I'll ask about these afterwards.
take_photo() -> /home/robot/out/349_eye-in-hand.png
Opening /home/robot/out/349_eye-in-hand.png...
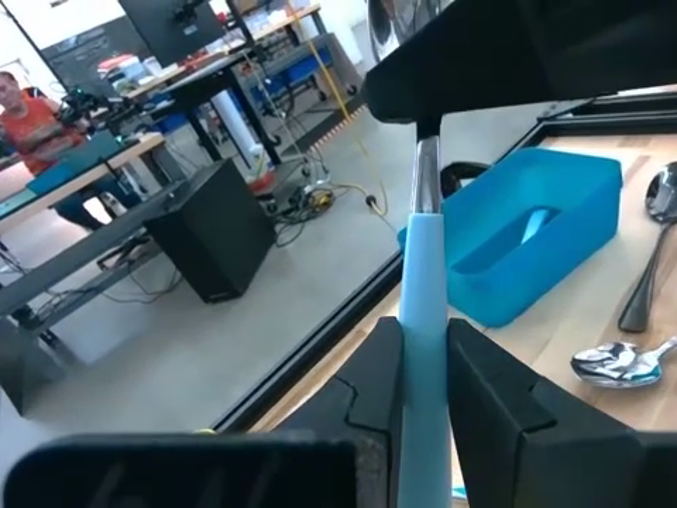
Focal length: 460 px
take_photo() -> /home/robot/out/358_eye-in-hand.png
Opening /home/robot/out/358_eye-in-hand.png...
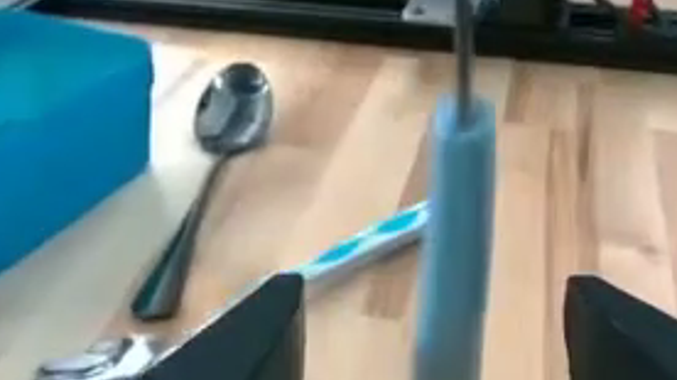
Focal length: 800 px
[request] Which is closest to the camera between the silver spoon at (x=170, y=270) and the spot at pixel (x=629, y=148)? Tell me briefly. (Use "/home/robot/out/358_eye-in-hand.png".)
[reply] It looks like the silver spoon at (x=170, y=270) is nearer.
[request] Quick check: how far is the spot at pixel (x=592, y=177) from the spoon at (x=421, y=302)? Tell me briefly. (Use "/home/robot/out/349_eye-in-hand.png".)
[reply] approx 385 millimeters
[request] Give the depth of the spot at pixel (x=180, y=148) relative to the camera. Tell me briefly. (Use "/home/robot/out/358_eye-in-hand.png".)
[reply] It's about 452 millimeters away.
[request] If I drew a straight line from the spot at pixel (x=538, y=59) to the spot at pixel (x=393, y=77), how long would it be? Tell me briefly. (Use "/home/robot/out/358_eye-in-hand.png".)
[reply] Approximately 103 millimeters.
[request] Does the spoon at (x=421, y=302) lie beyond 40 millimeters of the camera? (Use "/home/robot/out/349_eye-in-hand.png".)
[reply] yes
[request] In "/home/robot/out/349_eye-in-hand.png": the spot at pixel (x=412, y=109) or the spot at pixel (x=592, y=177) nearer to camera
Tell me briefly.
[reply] Looks like the spot at pixel (x=412, y=109).
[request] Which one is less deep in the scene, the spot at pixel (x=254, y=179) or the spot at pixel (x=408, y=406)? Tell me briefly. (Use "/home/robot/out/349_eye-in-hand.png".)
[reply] The spot at pixel (x=408, y=406) sits closer.
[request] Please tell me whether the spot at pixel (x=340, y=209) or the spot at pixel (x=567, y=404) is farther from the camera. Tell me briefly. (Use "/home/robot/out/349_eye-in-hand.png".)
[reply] The spot at pixel (x=340, y=209) is farther.
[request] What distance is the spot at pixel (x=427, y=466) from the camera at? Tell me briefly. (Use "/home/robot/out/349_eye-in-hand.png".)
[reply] Approximately 88 millimeters.
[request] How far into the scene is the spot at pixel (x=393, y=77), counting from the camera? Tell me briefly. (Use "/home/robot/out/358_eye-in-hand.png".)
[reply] Maybe 525 millimeters.
